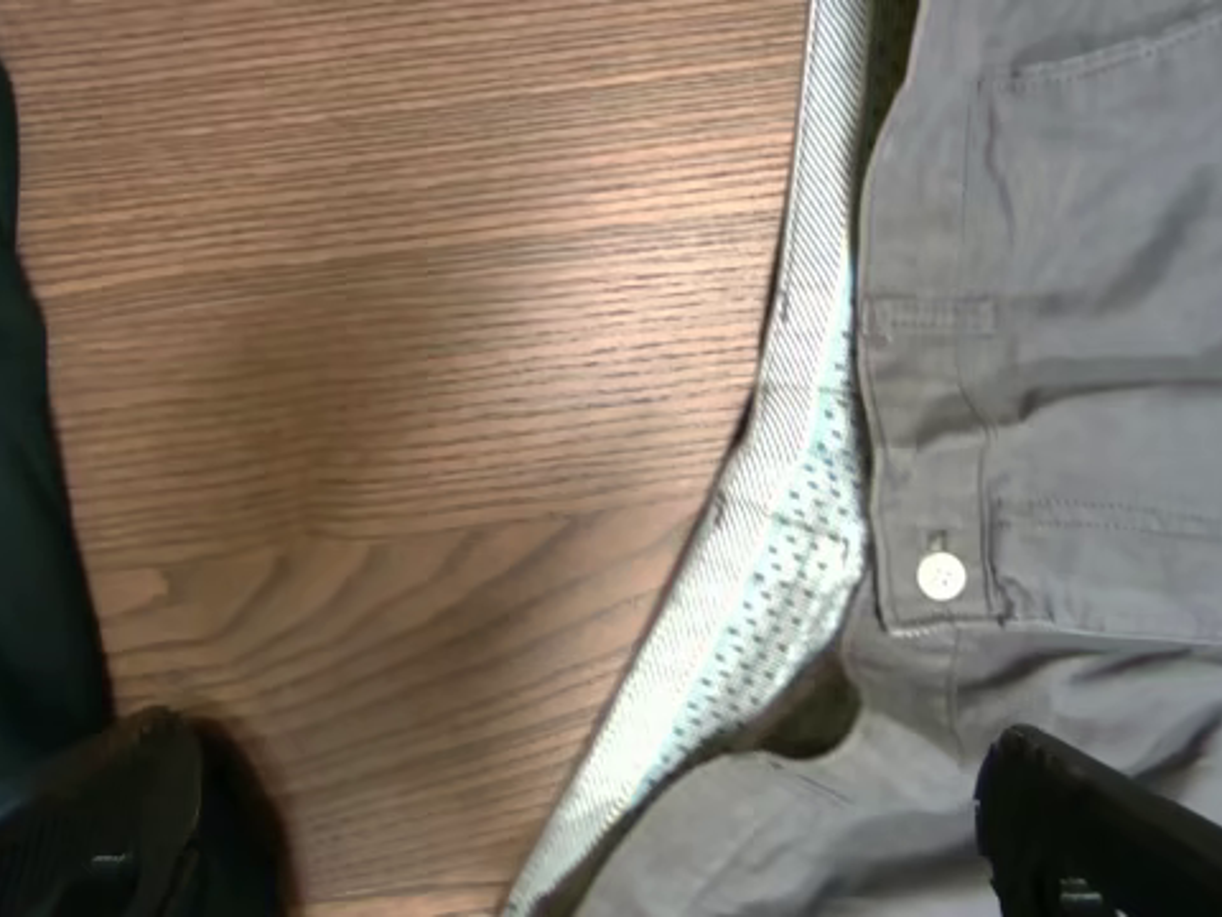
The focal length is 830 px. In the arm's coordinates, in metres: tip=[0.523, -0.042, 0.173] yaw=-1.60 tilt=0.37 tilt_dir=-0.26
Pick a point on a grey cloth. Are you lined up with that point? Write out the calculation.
Grey cloth: at (1131, 220)
Going straight down, the gripper lands at: (542, 510)
Gap right in the image ≈ 0.194 m
Gap up in the image ≈ 0.097 m
Image right, in the arm's axes = (cos(yaw), sin(yaw)) = (cos(-1.60), sin(-1.60)) = (-0.029, -1.000)
Image up, in the arm's axes = (-sin(yaw), cos(yaw)) = (1.000, -0.029)
Move = gap right × image right + gap up × image up = 0.194 × (-0.029, -1.000) + 0.097 × (1.000, -0.029) = (0.091, -0.197) m
Goal = tip + move = (0.523, -0.042) + (0.091, -0.197) = (0.614, -0.239) m
Length of the move = √(0.091² + (-0.197)²) = 0.217 m
Lined up (within 0.02 m)? 0.217 ≥ 0.02, so no
